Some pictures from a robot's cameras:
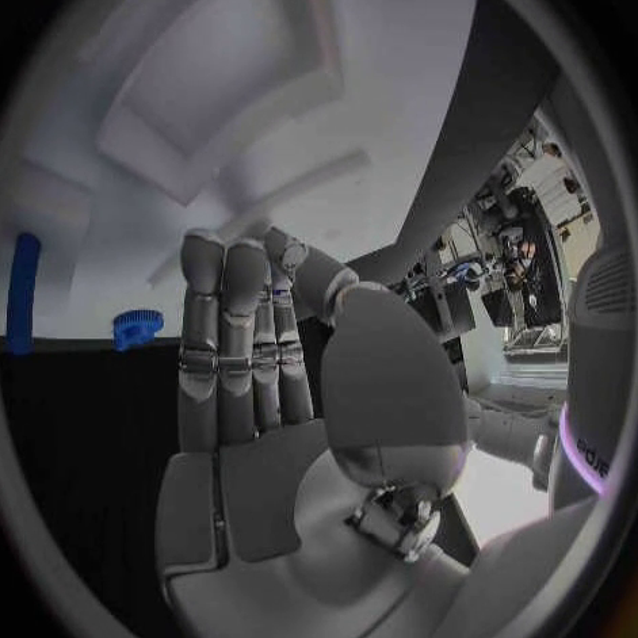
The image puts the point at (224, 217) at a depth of 3.8 inches.
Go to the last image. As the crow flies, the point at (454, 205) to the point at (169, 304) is 13.9 inches.
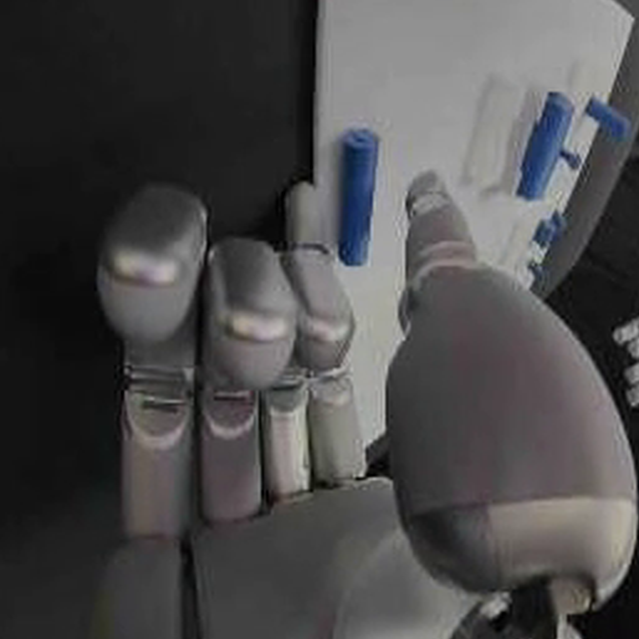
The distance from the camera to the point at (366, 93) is 5.0 inches.
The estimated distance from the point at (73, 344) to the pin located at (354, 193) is 5.2 inches.
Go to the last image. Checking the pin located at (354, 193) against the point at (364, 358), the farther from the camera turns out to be the point at (364, 358).
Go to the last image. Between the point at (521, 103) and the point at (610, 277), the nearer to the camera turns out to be the point at (521, 103).
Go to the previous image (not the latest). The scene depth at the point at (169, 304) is 6.2 inches.
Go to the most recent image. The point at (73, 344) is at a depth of 4.9 inches.
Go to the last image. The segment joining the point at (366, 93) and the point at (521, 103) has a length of 5.4 inches.
